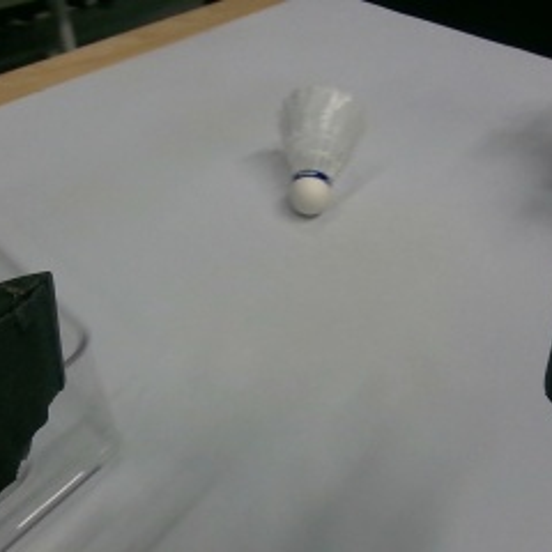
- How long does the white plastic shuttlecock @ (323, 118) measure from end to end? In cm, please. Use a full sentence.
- The true length of the white plastic shuttlecock @ (323, 118), not its pixel size, is 8.3 cm.
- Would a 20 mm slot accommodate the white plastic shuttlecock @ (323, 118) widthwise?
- no
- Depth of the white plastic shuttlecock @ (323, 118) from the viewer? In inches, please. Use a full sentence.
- The white plastic shuttlecock @ (323, 118) sits 12.7 in from the camera.
